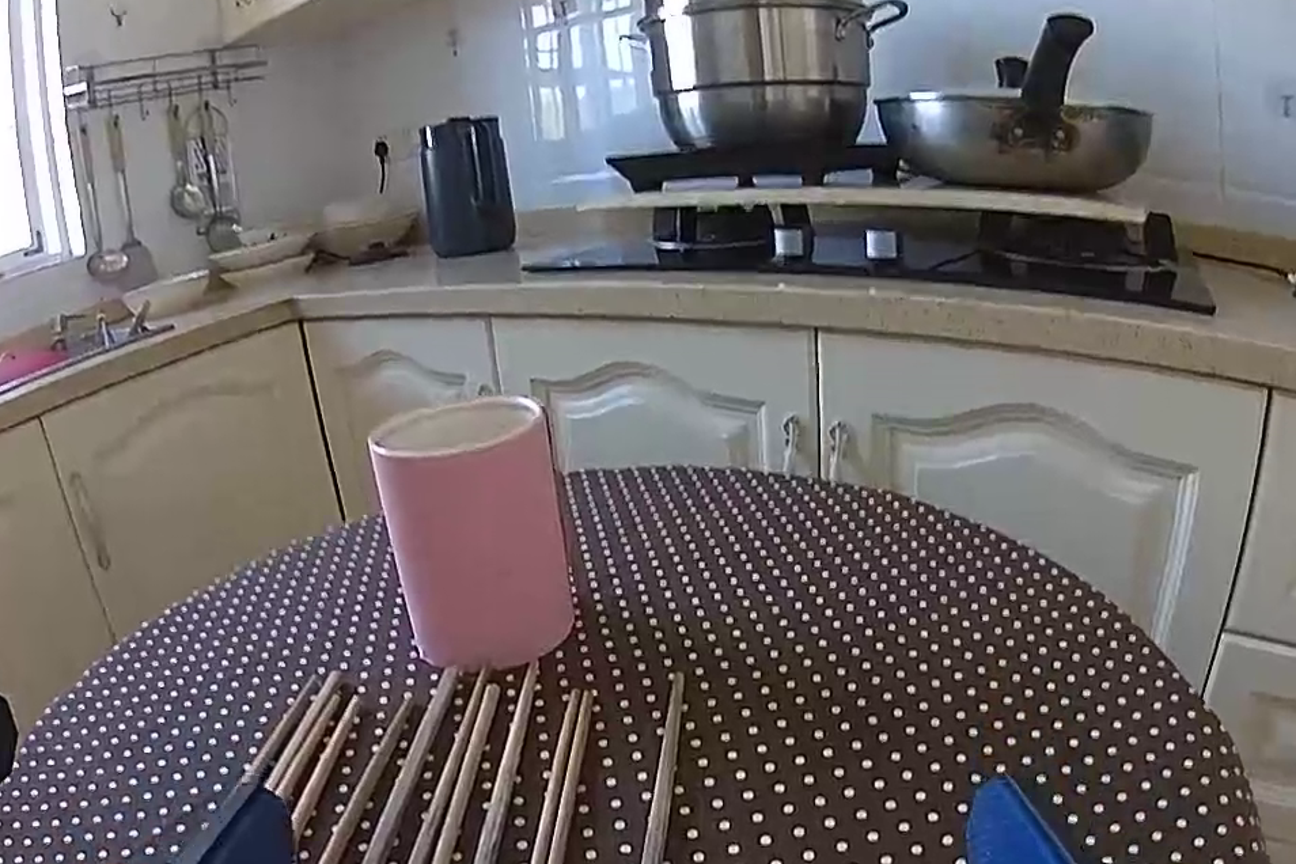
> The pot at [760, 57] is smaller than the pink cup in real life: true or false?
false
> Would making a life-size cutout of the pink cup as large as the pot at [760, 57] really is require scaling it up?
yes
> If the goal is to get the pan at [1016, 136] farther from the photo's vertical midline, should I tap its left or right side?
left
